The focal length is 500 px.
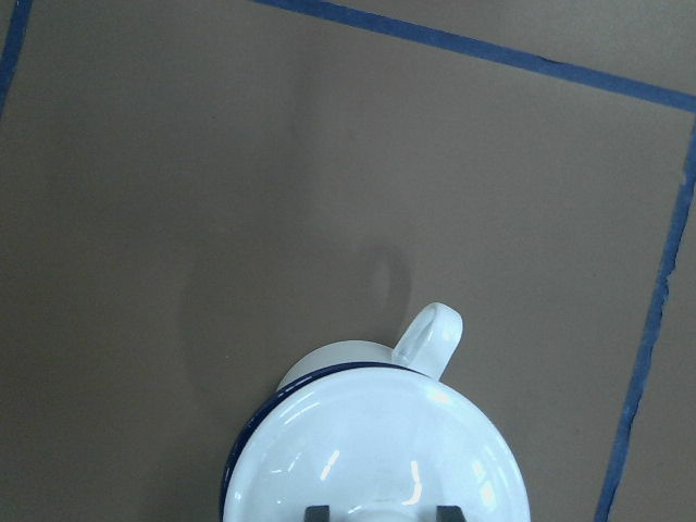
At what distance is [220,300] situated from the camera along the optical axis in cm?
29.2

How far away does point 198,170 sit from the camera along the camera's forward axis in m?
0.29

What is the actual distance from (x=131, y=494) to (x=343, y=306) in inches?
6.46

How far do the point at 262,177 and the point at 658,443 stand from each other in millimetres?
284

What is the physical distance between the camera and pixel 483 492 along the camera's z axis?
7.22 inches

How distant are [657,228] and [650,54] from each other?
10.3cm

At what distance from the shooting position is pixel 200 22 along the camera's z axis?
0.29 meters

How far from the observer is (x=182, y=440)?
0.959 feet

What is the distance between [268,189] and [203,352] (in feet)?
0.33

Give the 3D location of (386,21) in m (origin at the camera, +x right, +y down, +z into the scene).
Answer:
(0.022, -0.140, 0.291)

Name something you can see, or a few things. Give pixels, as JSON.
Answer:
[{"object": "knob", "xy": [381, 507]}]

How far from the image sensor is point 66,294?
0.29m

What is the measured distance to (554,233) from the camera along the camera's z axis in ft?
0.97

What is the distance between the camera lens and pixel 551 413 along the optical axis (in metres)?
0.30

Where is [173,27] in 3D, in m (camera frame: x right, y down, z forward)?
(-0.100, -0.135, 0.289)
